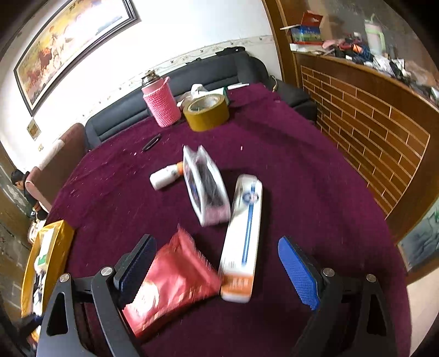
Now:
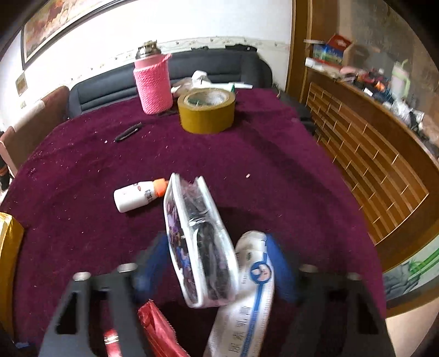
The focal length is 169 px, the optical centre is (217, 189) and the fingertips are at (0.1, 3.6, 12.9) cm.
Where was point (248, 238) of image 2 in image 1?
[240, 178]
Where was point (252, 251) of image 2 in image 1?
[242, 184]
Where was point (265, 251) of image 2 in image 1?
[253, 185]
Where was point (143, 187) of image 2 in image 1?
[169, 169]
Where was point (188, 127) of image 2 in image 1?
[195, 127]
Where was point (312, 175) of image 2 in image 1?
[295, 137]
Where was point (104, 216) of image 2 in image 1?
[143, 197]
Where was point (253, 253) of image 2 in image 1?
[243, 185]
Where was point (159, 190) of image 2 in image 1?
[181, 168]
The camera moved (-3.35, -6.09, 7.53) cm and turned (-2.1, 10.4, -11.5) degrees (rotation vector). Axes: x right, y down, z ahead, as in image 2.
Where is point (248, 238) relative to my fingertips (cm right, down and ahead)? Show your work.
Same point in image 1: (240, 178)
Lens distortion: small
Without the rotation = (240, 178) rotated by (2.1, -10.4, 11.5) degrees = (212, 174)
Shift in y = 174 − 238 = -64 px
Pixels from centre = 174 − 189 = -15 px
Depth = (focal length × move down − pixels from centre × move ahead) / shift = (169 × (-6.09) − (-15) × 7.53) / (-64) = (-1029.21 − (-112.95)) / (-64) = -916.26 / (-64) = 14.3 cm
Right of the camera ≈ 2.7 cm
Down from the camera ≈ 4.3 cm
From the fingertips = (right, down, depth) − fingertips = (2.7, 4.3, 14.3) − (0.1, 3.6, 12.9) = (2.6, 0.7, 1.4) cm
Between the fingers? maybe
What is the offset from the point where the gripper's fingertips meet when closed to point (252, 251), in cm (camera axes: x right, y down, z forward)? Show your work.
Same point in image 1: (242, 184)
Lens distortion: small
Without the rotation = (242, 184) rotated by (2.1, -10.4, 11.5) degrees = (212, 180)
Shift in y = 180 − 251 = -71 px
Pixels from centre = 180 − 189 = -9 px
Depth = (focal length × move down − pixels from centre × move ahead) / shift = (169 × (-6.09) − (-9) × 7.53) / (-71) = (-1029.21 − (-67.77)) / (-71) = -961.44 / (-71) = 13.5 cm
Right of the camera ≈ 3.0 cm
Down from the camera ≈ 5.2 cm
From the fingertips = (right, down, depth) − fingertips = (3.0, 5.2, 13.5) − (0.1, 3.6, 12.9) = (2.9, 1.6, 0.6) cm
Between the fingers? maybe
